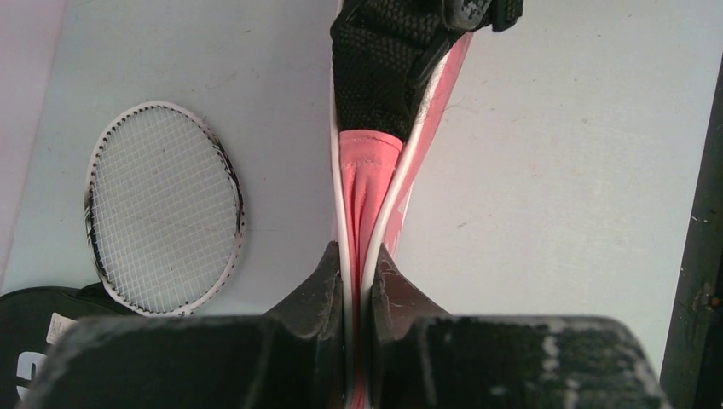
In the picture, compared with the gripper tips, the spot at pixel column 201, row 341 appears lower.
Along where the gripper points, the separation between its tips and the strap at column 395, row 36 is 1.1 centimetres.
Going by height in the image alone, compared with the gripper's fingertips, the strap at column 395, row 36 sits higher.
